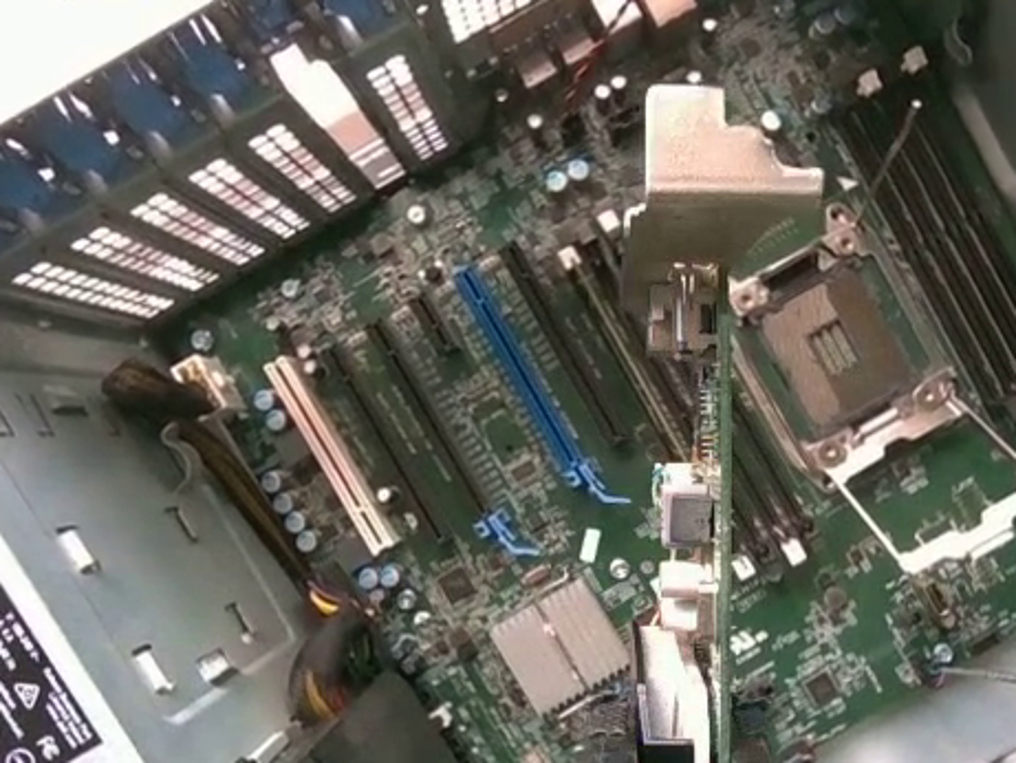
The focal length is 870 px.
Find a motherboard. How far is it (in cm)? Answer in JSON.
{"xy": [457, 424], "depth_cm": 35.2}
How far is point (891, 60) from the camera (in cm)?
34.0
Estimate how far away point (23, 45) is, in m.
0.20
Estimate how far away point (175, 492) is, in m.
0.30
